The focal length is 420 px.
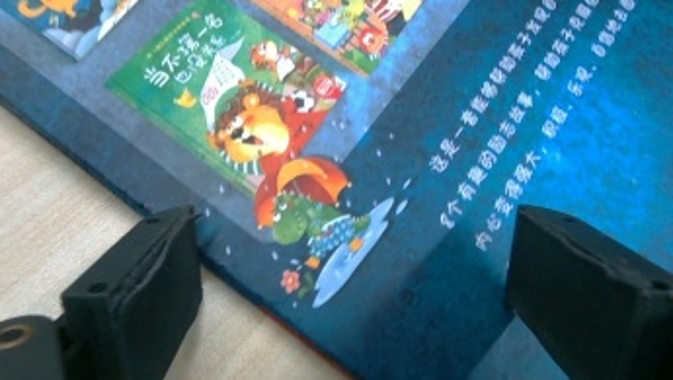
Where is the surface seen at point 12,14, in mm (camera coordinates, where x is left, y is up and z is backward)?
(85, 46, -109)

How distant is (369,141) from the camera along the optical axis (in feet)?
0.36

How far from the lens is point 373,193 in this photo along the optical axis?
0.347 feet

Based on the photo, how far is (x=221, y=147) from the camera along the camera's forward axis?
0.10 m

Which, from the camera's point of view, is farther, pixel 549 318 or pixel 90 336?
pixel 549 318

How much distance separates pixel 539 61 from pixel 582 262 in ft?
0.28

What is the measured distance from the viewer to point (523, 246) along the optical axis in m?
0.09

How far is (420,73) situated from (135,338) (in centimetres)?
10.0

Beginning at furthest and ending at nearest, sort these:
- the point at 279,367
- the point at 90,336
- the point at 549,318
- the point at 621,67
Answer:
1. the point at 621,67
2. the point at 279,367
3. the point at 549,318
4. the point at 90,336

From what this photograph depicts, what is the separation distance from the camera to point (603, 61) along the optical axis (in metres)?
0.14

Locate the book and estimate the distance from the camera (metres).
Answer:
(494, 114), 0.124 metres

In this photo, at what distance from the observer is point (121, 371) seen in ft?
0.19

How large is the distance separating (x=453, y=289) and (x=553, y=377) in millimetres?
29

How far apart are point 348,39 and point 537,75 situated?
6.0 cm

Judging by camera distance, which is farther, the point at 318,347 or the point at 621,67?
the point at 621,67

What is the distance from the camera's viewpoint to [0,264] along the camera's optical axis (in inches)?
3.80

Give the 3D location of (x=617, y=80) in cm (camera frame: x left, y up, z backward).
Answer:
(-9.0, 3.5, -13.9)

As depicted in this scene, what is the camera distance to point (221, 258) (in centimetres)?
9.4
